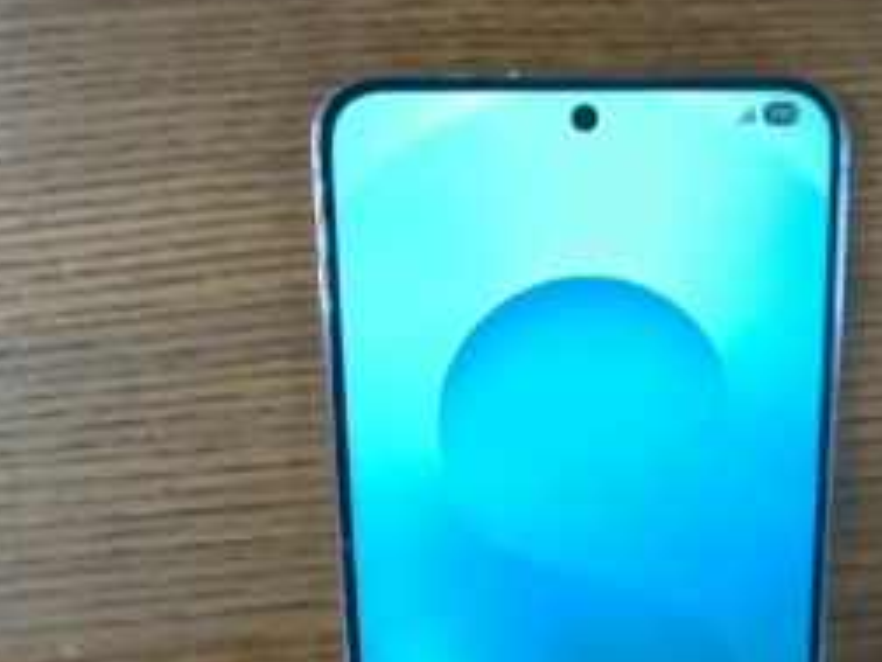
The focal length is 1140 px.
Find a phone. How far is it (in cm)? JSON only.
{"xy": [582, 229], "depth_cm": 15.3}
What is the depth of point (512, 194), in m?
0.151
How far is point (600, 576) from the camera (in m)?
0.164
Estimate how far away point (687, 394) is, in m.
0.159
